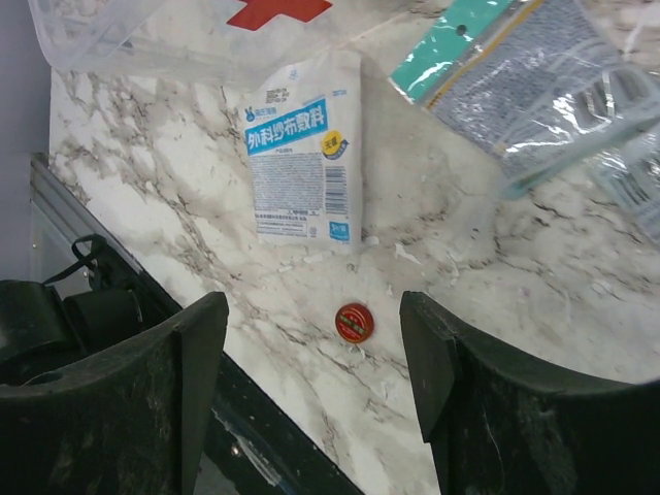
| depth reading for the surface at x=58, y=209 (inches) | 20.8 |
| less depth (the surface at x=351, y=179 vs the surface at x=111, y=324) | surface at x=351, y=179 |
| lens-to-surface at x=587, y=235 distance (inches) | 7.1 |
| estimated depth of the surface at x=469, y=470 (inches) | 3.2 |
